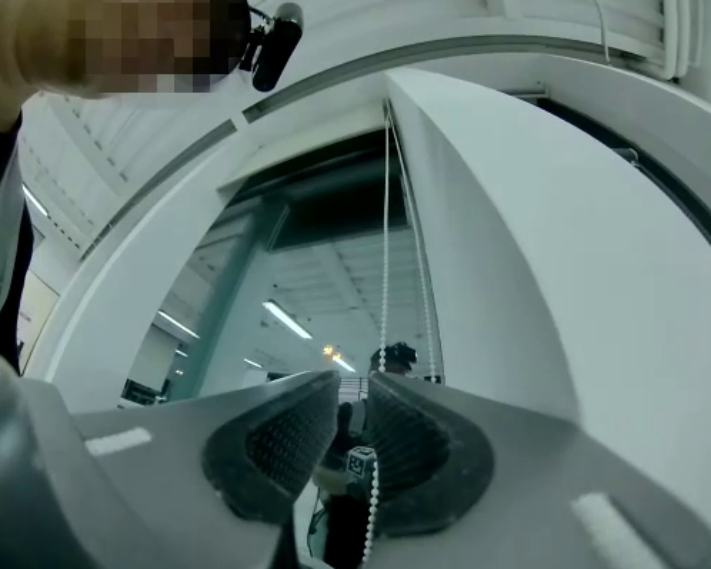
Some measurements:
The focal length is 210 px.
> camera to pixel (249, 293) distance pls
approx. 920 mm
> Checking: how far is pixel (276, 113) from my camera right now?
approx. 913 mm
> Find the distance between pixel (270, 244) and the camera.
approx. 1092 mm
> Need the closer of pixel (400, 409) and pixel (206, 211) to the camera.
pixel (400, 409)
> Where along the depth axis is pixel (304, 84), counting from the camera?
approx. 935 mm
